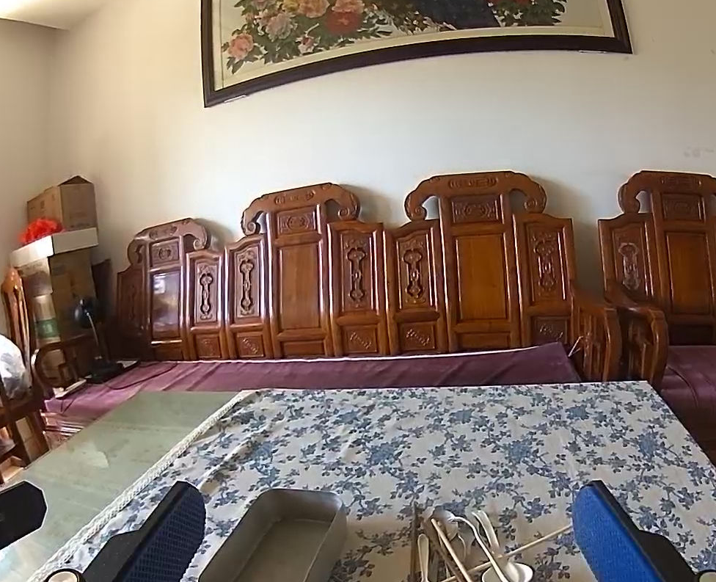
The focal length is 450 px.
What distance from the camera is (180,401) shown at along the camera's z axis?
1110 mm

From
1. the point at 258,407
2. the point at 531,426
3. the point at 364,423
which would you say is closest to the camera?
the point at 531,426

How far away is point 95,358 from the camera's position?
74.23 inches

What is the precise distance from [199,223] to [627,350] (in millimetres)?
1789

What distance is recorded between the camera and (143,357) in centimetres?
204.1

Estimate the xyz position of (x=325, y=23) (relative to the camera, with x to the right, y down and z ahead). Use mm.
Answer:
(-155, -1149, 1688)

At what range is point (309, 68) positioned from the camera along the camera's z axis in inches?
68.73

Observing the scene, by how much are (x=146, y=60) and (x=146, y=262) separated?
3.563 ft

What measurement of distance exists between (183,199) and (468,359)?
1.488 meters

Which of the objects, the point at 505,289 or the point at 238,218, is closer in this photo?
the point at 505,289

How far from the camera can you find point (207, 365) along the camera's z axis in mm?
1801

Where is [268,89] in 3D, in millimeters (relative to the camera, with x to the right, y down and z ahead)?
(-399, -896, 1826)

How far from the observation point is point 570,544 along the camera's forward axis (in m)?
0.438

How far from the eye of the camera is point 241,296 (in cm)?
189.9

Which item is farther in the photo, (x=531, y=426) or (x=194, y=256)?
(x=194, y=256)

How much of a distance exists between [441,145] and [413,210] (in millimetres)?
280

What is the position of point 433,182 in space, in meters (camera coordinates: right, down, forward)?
(0.278, -0.414, 1.657)

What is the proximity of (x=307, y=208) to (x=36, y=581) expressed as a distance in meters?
1.592

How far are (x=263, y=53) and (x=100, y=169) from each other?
44.04 inches

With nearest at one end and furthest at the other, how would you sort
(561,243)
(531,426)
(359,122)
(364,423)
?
1. (531,426)
2. (364,423)
3. (561,243)
4. (359,122)

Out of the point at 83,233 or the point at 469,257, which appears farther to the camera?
the point at 83,233

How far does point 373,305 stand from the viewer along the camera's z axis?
1714mm

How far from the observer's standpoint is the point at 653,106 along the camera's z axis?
1382mm
